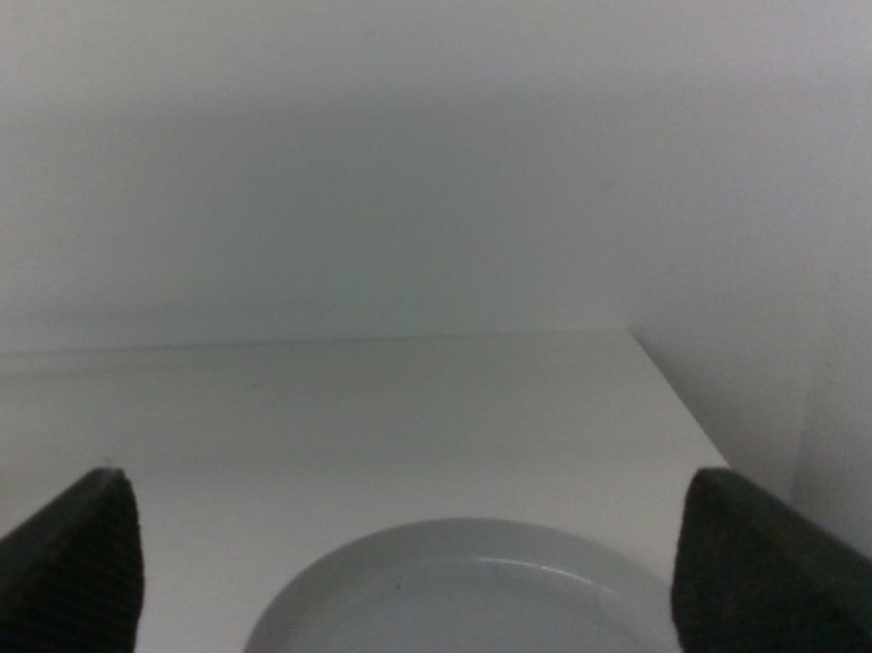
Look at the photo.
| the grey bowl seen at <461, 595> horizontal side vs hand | right |
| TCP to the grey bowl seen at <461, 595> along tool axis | 0.22 meters |
